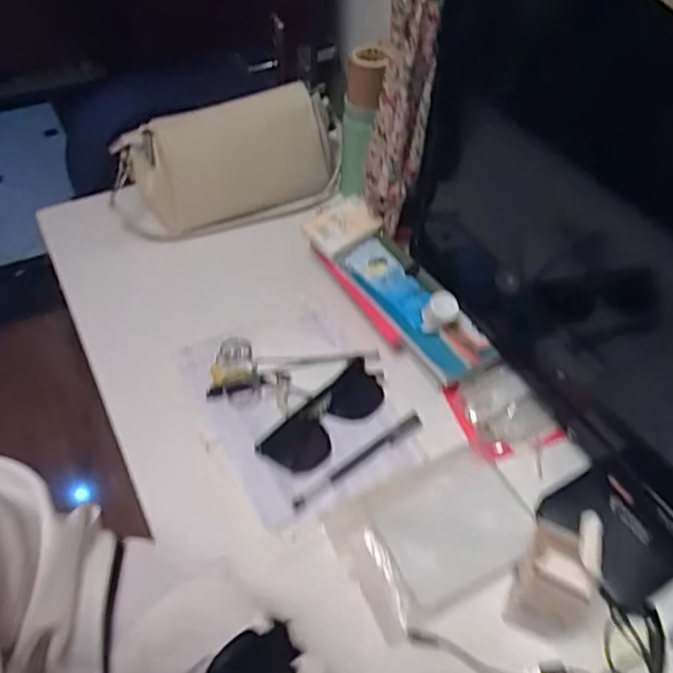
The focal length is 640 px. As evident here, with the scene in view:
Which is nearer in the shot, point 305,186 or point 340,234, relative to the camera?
point 340,234

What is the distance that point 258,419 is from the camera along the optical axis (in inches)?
22.81

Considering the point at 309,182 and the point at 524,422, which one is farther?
the point at 309,182

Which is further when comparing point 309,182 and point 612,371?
point 309,182

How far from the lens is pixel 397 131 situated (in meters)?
0.540

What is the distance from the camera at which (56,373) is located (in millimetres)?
1722

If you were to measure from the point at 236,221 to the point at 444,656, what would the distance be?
49.9cm

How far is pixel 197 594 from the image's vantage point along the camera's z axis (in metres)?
0.355

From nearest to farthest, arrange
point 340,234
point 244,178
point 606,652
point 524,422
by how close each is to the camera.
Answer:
1. point 606,652
2. point 524,422
3. point 340,234
4. point 244,178

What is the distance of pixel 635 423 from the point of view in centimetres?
58.4

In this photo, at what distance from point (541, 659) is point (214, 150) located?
0.582 metres

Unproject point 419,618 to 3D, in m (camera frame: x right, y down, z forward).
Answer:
(0.062, 0.210, 0.479)

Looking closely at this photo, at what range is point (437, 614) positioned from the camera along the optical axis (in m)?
0.482

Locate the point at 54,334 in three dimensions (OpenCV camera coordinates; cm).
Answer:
(-76.4, -0.4, 174.0)

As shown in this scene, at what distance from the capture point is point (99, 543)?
1.268ft

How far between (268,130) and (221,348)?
10.48 inches

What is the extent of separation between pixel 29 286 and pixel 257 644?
1.640m

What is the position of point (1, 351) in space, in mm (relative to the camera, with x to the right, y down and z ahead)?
(-899, 41, 1725)

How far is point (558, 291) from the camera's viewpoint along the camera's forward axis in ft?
2.220

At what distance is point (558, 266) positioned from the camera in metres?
0.691

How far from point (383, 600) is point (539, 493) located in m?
0.168

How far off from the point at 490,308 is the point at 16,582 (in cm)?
45.5

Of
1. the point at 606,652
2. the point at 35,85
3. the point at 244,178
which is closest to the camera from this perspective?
the point at 606,652
